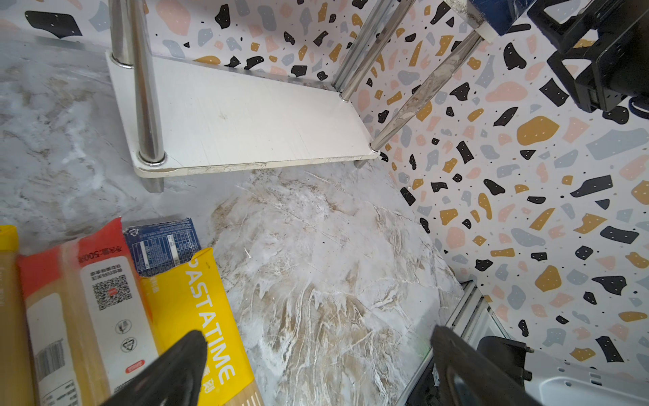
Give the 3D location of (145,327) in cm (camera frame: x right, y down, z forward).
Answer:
(-15.9, 9.7, 20.7)

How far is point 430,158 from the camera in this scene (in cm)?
65.9

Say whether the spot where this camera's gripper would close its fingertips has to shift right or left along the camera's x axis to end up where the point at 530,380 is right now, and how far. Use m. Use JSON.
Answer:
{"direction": "right", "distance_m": 0.282}

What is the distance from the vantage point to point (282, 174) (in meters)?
0.47

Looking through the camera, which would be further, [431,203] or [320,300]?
[431,203]

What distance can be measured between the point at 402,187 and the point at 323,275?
1.499ft

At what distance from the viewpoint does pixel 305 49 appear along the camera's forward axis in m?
0.64

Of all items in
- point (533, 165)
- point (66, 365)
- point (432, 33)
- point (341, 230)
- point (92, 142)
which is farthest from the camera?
point (432, 33)

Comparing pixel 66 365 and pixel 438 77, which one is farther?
pixel 438 77

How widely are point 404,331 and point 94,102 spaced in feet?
2.07

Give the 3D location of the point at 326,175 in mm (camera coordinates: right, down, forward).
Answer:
(14, -82, 533)

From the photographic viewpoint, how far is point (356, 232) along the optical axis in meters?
0.49

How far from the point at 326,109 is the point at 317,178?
6.29 inches

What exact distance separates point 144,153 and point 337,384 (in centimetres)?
38.5

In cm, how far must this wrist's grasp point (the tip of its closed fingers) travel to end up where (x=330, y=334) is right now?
30.0

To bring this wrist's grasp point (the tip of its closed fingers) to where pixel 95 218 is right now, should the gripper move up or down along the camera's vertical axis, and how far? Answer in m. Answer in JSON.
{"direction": "up", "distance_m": 0.046}

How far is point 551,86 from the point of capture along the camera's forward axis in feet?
1.54

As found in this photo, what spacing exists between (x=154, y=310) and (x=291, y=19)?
2.060ft

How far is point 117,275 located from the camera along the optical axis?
21.2cm

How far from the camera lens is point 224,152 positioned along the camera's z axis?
338 millimetres

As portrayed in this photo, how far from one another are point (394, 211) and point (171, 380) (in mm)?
590

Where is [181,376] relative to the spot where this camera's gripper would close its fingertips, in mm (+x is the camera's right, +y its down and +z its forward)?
(-46, 1, -17)

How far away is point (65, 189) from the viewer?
0.910 ft

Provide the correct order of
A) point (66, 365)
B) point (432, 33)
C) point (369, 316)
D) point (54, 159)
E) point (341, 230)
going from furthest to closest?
1. point (432, 33)
2. point (341, 230)
3. point (369, 316)
4. point (54, 159)
5. point (66, 365)

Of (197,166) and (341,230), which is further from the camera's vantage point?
(341,230)

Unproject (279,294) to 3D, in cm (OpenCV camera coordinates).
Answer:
(-6.4, 11.6, 35.1)

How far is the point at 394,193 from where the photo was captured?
0.65 m
